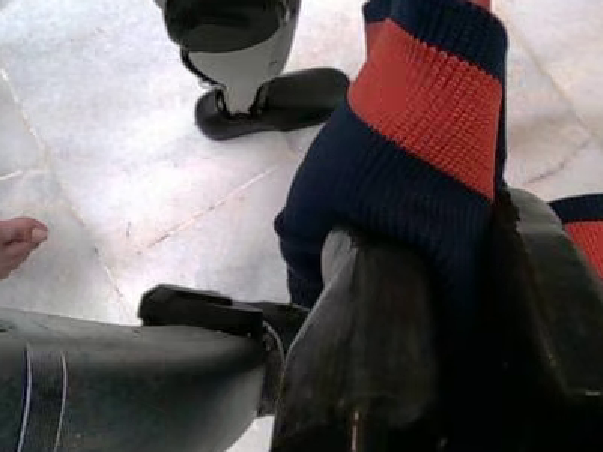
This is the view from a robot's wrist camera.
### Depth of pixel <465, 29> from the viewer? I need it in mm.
66 millimeters.

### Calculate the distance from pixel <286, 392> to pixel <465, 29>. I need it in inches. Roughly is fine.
2 inches.

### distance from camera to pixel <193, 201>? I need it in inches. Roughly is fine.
30 inches.

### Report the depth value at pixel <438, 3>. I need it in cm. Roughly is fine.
7 centimeters.

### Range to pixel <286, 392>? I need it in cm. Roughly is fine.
6 centimeters.

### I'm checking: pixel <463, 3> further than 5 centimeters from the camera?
Yes.

